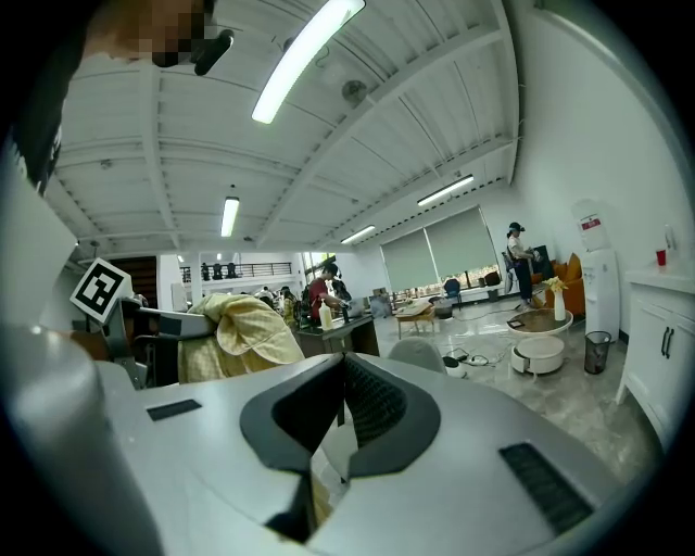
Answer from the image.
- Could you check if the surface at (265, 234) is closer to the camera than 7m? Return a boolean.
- True
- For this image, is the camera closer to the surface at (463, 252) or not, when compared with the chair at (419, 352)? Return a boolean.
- False
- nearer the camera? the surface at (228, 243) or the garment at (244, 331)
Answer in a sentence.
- That would be the garment at (244, 331).
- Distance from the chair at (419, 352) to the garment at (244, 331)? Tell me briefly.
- Close to 0.72m.
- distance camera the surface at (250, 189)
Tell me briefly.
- Roughly 2.15m from the viewpoint.
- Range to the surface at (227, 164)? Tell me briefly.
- Roughly 1.57m.
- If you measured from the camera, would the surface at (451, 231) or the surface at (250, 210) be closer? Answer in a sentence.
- The closer one is the surface at (250, 210).
